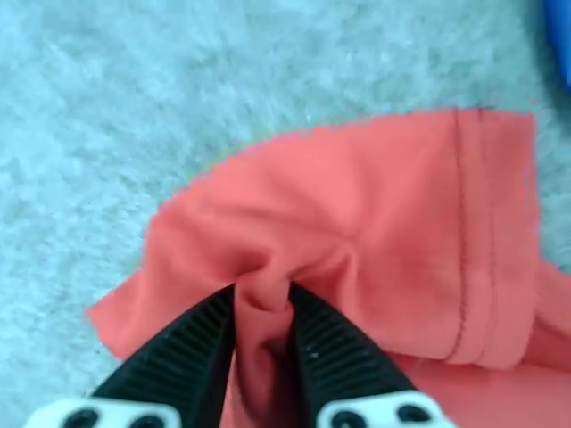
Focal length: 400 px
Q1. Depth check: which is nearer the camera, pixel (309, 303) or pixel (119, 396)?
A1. pixel (119, 396)

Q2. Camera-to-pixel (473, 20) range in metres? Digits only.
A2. 0.11

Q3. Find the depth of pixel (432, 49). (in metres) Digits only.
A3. 0.11

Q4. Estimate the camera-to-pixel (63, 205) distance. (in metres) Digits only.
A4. 0.13

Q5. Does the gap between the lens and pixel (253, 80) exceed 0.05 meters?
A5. Yes

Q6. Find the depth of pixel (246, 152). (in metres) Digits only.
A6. 0.12

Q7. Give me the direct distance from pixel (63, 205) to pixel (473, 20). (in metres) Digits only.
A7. 0.13

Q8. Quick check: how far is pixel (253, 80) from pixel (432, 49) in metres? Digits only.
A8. 0.05

